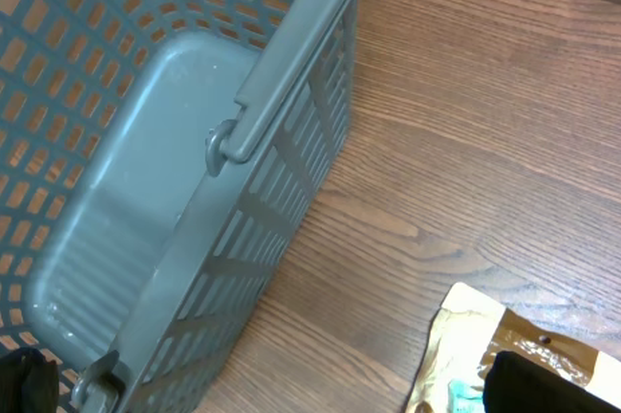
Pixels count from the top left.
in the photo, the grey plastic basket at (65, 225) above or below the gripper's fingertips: above
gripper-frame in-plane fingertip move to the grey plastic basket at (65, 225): 20.8 centimeters left, 13.8 centimeters down
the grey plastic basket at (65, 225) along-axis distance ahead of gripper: 34.5 centimeters
